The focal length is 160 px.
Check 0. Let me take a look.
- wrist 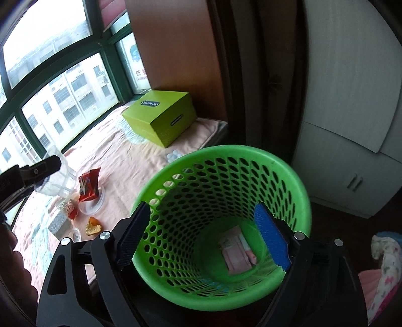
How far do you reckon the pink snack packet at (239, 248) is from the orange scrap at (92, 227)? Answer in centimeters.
34.9 centimeters
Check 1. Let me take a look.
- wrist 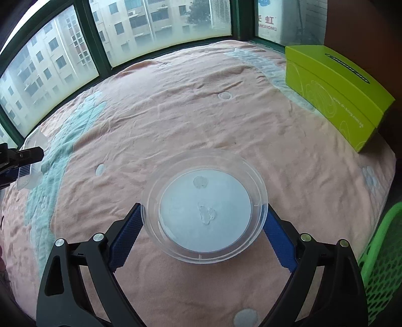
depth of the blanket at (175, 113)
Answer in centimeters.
23.5 centimeters
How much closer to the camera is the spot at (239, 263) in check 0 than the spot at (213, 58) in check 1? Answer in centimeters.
5.9 centimeters
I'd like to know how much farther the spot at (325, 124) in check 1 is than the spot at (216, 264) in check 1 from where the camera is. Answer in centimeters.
7.2 centimeters
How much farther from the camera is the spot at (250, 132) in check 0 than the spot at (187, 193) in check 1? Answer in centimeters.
46.1 centimeters
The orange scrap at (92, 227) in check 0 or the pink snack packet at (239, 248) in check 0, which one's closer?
The orange scrap
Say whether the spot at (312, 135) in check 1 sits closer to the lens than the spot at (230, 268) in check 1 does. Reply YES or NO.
NO
